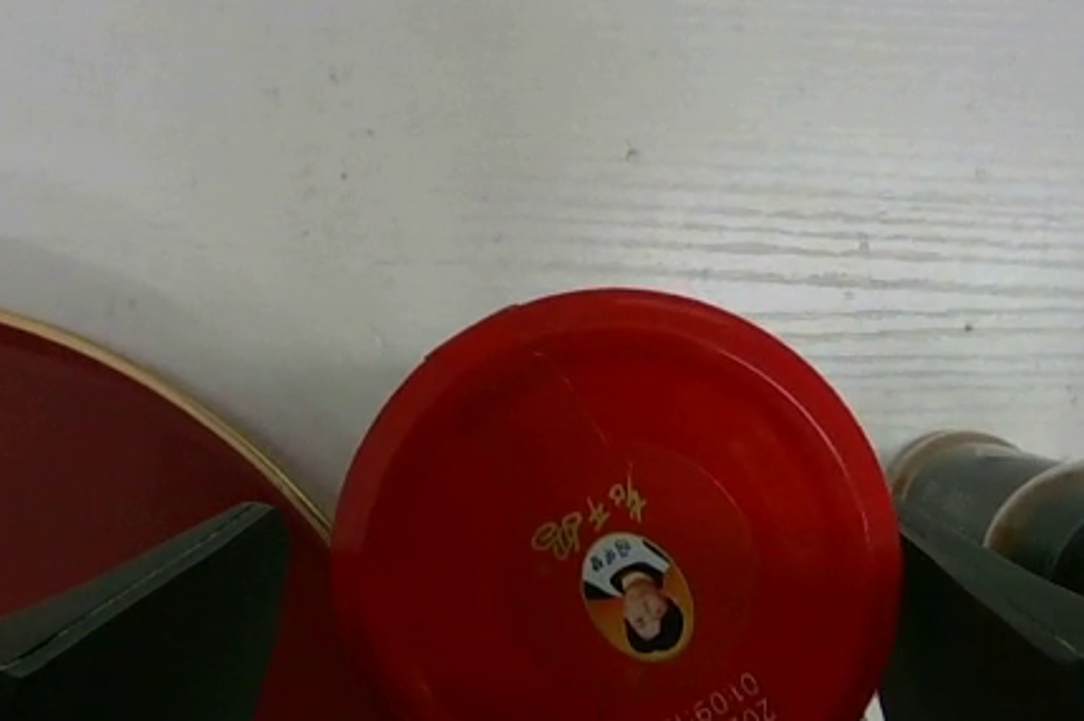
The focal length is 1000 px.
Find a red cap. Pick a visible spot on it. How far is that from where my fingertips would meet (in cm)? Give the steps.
Where the fingertips would meet: pixel (563, 523), depth ≈ 14.9 cm
Red cap: pixel (618, 543), depth ≈ 11.2 cm
Forward = object depth − fingertip depth = 11.2 − 14.9 = -3.7 cm
Right of the fingertips ≈ 0.7 cm
Down from the fingertips ≈ -0.2 cm
Straight-line distance = √(forward² + right² + down²) = √((-3.7)² + 0.7² + (-0.2)²) = 3.8 cm
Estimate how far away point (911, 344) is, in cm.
24.6
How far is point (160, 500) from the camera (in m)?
0.246
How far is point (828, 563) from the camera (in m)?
0.111
